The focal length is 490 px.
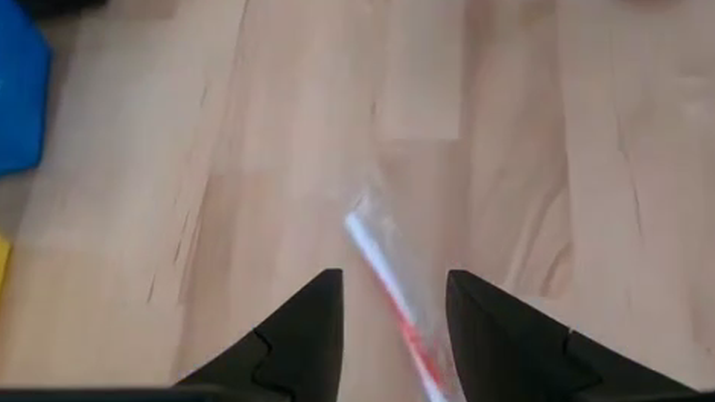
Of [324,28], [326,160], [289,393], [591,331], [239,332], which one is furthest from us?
[324,28]

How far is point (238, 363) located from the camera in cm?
6.5

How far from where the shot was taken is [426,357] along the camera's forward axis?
0.220 meters

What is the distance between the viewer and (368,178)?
25.4 centimetres

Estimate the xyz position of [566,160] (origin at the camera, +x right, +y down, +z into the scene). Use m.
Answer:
(0.102, -0.020, 0.242)

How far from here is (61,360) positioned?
0.802 ft

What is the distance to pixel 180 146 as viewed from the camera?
27.9 cm

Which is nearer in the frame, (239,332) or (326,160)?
(239,332)

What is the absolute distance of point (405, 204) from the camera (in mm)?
247

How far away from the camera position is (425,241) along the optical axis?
23.8cm

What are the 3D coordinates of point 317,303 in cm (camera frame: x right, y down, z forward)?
(-0.7, 1.8, 8.7)

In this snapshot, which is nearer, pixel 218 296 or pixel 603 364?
pixel 603 364

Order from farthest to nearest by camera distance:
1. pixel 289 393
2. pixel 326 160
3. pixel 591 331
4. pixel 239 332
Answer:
pixel 326 160
pixel 239 332
pixel 591 331
pixel 289 393

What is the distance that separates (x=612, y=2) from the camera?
0.885ft

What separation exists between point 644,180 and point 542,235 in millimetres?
55

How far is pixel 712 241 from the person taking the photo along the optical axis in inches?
8.63

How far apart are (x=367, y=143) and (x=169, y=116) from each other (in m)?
0.119

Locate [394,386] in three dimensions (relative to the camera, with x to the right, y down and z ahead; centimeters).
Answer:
(1.6, 8.2, 21.8)

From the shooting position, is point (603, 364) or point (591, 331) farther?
point (591, 331)

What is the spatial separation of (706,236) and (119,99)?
0.320 metres

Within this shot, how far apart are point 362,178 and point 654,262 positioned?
0.140 m

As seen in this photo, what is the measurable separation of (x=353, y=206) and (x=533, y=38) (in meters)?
0.134

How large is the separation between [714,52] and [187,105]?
0.930ft
